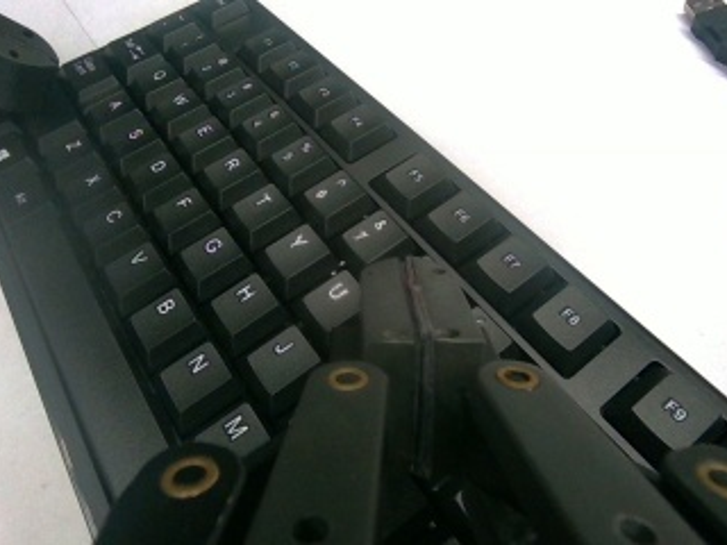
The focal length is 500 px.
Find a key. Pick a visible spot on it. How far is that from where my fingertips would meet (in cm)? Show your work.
Where the fingertips would meet: pixel (397, 300), depth ≈ 11.2 cm
Key: pixel (166, 328), depth ≈ 12.4 cm
Forward = object depth - fingertip depth = 12.4 - 11.2 = 1.2 cm
Right of the fingertips ≈ -5.7 cm
Down from the fingertips ≈ 0.8 cm
Total distance = sqrt(forward^2 + right^2 + down^2) = sqrt(1.2^2 + (-5.7)^2 + 0.8^2) = 5.9 cm
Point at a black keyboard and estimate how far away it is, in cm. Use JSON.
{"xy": [194, 200], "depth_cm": 14.4}
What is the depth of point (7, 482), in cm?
12.5
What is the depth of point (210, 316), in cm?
12.7
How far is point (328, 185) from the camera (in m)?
0.143
